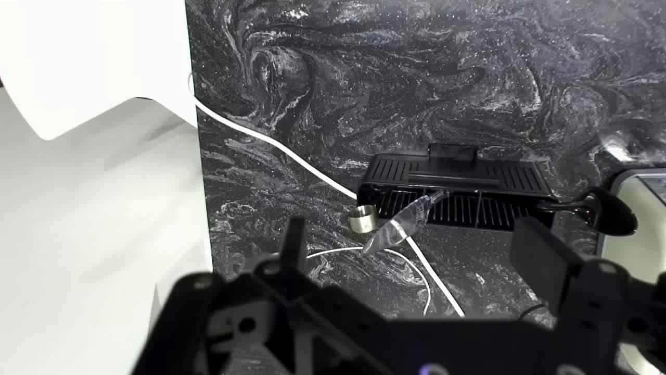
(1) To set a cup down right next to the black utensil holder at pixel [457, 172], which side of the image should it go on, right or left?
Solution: Right.
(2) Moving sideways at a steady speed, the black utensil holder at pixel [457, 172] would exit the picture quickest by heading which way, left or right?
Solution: Right.
